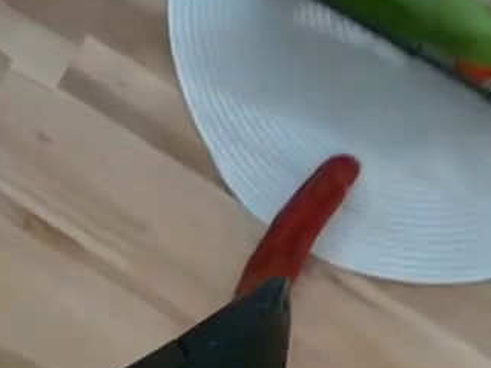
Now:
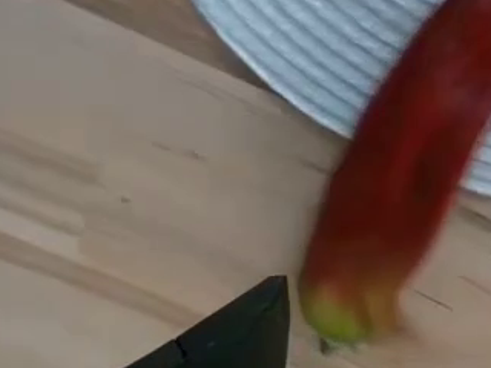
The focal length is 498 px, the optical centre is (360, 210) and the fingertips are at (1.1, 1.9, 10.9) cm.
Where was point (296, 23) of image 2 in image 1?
[253, 170]
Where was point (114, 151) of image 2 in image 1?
[158, 217]
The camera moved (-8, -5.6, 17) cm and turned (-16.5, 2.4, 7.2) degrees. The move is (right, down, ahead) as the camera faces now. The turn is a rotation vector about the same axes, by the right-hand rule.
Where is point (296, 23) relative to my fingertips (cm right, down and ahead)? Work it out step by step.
Match in image 1: (253, 170)
Lens distortion: small
Corrected for the turn = (253, 170) rotated by (16.5, -2.4, -7.2) degrees = (209, 34)
Shift in x = 209 - 296 = -87 px
Pixels from centre = 209 - 360 = -151 px
Depth = (focal length · move right - pixels from centre · move ahead) / shift = (498 · (-8) - (-151) · 17) / (-87) = (-3984 - (-2567)) / (-87) = -1417 / (-87) = 16.3 cm
Right of the camera = (x - centre x) · depth / focal length = (296 - 360) · 16.3 / 498 = -2.1 cm
Down from the camera = (y - centre y) · depth / focal length = (23 - 210) · 16.3 / 498 = -6.1 cm
From the fingertips = (right, down, depth) - fingertips = (-2.1, -6.1, 16.3) - (1.1, 1.9, 10.9) = (-3.2, -8.0, 5.4) cm
Would closing now pinch that exact spot? no
